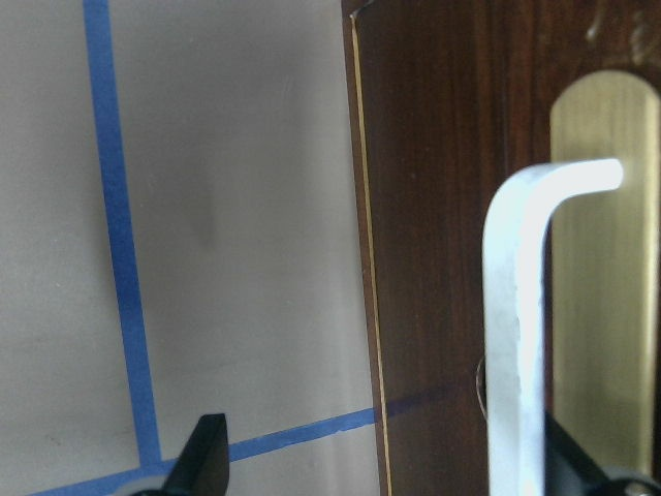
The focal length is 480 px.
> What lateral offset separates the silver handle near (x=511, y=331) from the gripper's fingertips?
Approximately 0.029 meters right.
